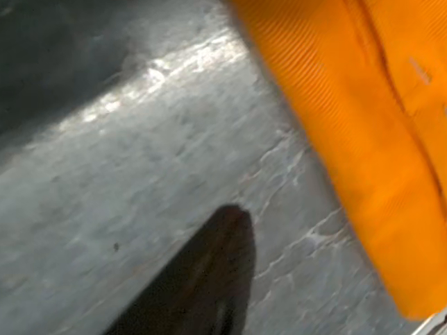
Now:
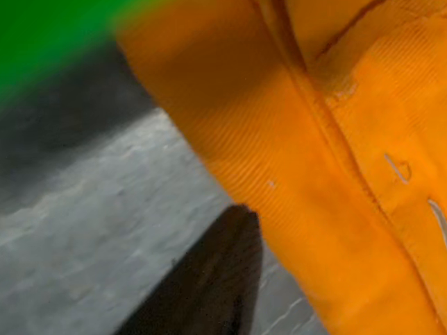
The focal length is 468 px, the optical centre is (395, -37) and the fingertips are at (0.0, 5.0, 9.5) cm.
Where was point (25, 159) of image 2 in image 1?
out of view
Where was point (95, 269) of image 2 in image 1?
[31, 257]
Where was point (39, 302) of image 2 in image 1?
out of view
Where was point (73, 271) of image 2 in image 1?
[7, 260]
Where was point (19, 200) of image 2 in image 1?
out of view
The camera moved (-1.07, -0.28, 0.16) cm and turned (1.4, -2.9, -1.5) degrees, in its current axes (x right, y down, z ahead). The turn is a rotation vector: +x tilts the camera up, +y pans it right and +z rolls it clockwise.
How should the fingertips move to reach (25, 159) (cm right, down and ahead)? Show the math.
Same point in image 1: out of view, so can't triangulate
Estimated depth ≈ 10.1 cm
Right of the camera ≈ -8.0 cm
Down from the camera ≈ 4.0 cm
Offset = (right, down, depth) − fingertips = (-8.0, 4.0, 10.1) − (0.0, 5.0, 9.5) = (-8.0, -1.0, 0.6) cm
Between the fingers? no
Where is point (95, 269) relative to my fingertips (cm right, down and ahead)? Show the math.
Same point in image 1: (31, 257)
Lens distortion: small
Without the rotation = (31, 257) rotated by (-1.4, 2.9, 1.5) degrees = (55, 253)
Parallax in x = 55 − 95 = -40 px
Pixels from centre = 55 − 395 = -340 px
Depth = (focal length × move right − pixels from centre × move ahead) ÷ parallax = (468 × (-1.07) − (-340) × 0.16) ÷ (-40) = (-500.76 − (-54.4)) ÷ (-40) = -446.36 ÷ (-40) = 11.2 cm
Right of the camera ≈ -7.2 cm
Down from the camera ≈ 6.9 cm
Offset = (right, down, depth) − fingertips = (-7.2, 6.9, 11.2) − (0.0, 5.0, 9.5) = (-7.2, 1.9, 1.7) cm
Between the fingers? no
